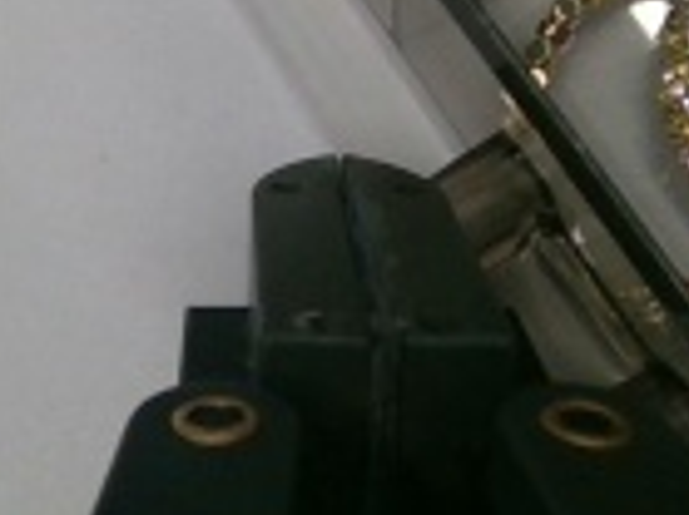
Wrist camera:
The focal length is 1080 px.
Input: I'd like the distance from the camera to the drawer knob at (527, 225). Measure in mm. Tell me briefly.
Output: About 98 mm.
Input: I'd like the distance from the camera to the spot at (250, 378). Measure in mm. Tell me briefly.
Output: About 77 mm.
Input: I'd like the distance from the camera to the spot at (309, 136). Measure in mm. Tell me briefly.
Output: About 122 mm.
